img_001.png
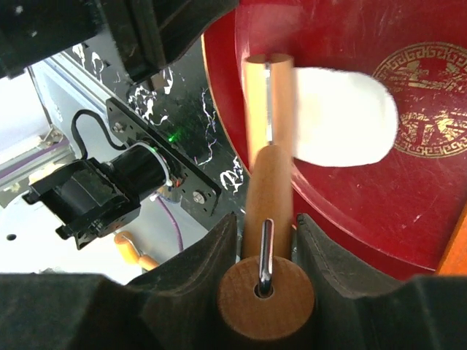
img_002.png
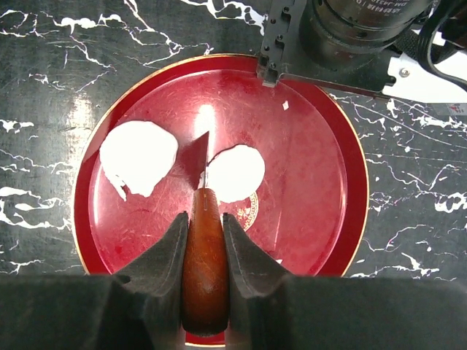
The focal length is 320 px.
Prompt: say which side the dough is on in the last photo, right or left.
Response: left

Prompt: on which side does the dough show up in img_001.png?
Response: right

